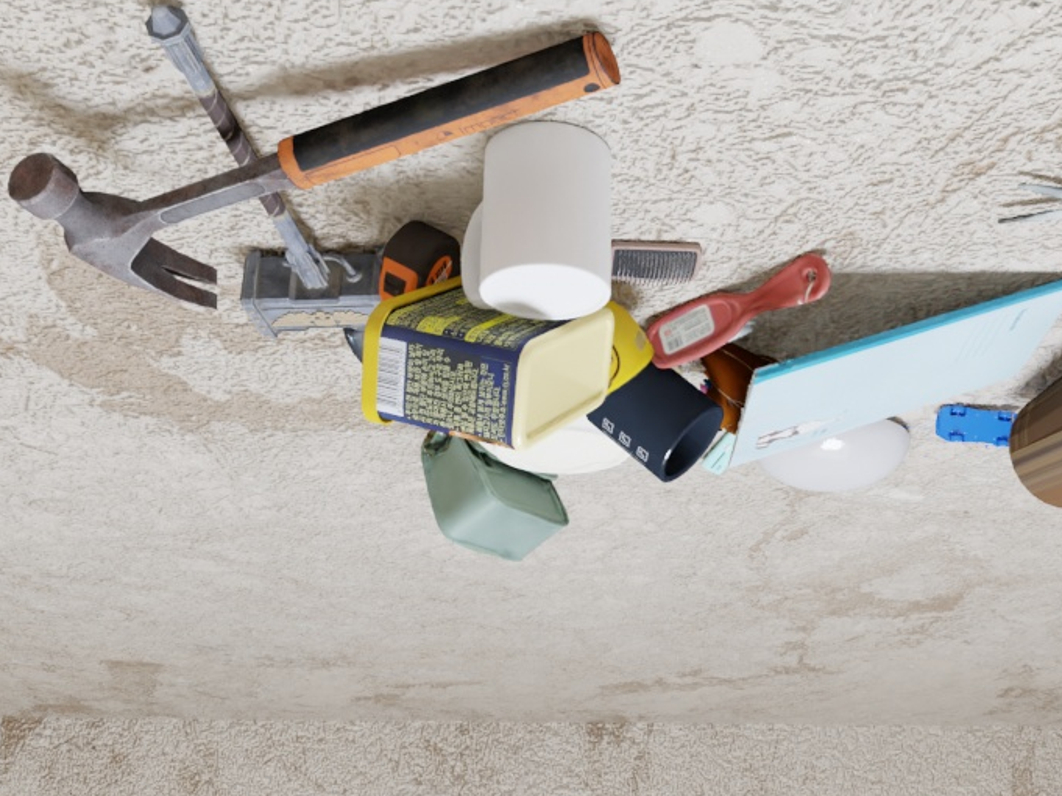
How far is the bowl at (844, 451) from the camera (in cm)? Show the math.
Opposite edges: (771, 477), (909, 433)
Physical span parallel to the image plane ~ 13.3 cm
Span in the image = sqrt((909 - 771)**2 + (477 - 433)**2) = 145 px
Focal length ~ 1430 px
Distance from the camera = focal length * physical span / span in the image = 1430 * 13.3 / 145 = 131.2 cm
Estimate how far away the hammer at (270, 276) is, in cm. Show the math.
Opposite edges: (147, 16), (376, 304)
Physical span parallel to the image plane ~ 21.4 cm
Span in the image = sqrt((376 - 147)**2 + (304 - 16)**2) = 368 px
Distance from the camera = focal length * physical span / span in the image = 1430 * 21.4 / 368 = 83.2 cm
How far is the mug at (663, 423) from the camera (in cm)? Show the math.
Opposite edges: (621, 386), (704, 454)
Physical span parallel to the image plane ~ 8.2 cm
Span in the image = sqrt((704 - 621)**2 + (454 - 386)**2) = 107 px
Distance from the camera = focal length * physical span / span in the image = 1430 * 8.2 / 107 = 109.6 cm
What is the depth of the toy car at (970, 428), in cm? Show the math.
Opposite edges: (935, 420), (1011, 429)
Physical span parallel to the image plane ~ 6.8 cm
Span in the image = sqrt((1011 - 935)**2 + (429 - 420)**2) = 77 px
Distance from the camera = focal length * physical span / span in the image = 1430 * 6.8 / 77 = 126.3 cm
